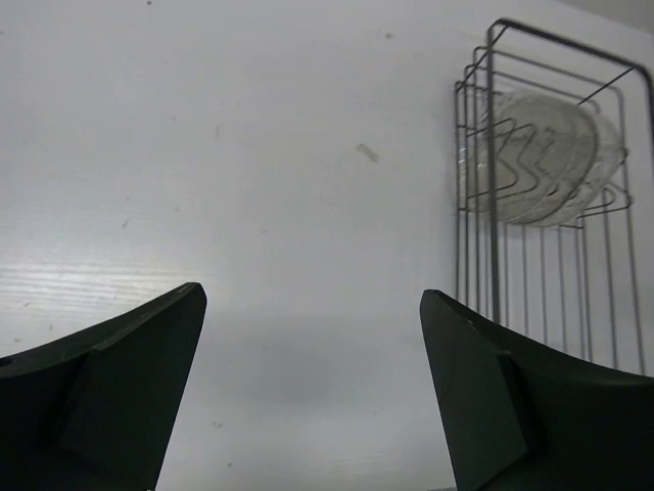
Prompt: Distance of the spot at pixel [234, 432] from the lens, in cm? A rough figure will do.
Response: 39

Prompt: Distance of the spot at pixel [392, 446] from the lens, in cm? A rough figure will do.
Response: 44

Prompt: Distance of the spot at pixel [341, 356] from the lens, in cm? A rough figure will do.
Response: 43

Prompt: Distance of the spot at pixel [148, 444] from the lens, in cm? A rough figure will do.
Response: 11

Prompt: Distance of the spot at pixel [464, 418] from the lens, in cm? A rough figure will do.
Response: 10

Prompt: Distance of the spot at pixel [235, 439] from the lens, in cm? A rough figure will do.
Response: 39

